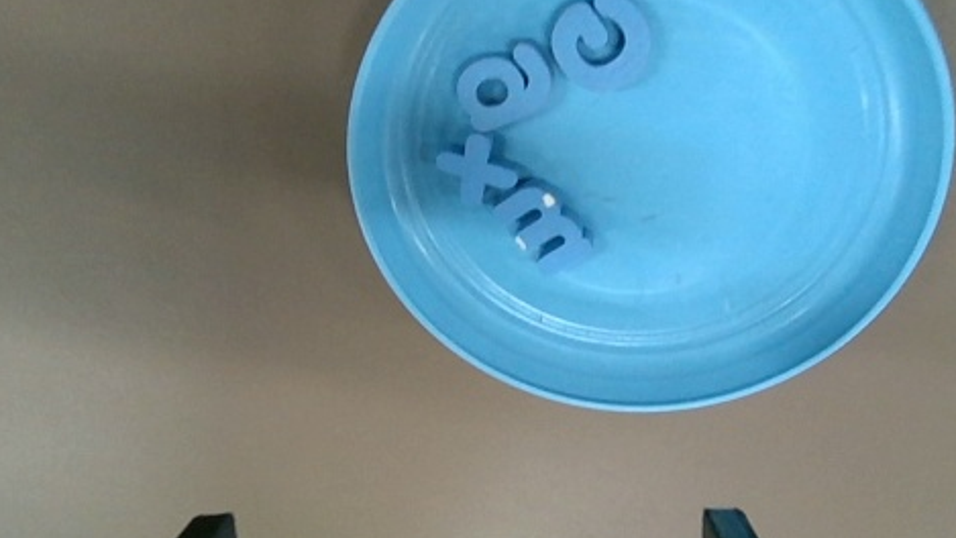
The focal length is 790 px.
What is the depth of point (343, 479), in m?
0.380
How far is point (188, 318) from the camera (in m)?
0.339
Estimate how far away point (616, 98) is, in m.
0.268
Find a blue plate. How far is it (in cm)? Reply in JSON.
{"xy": [736, 194], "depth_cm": 28.1}
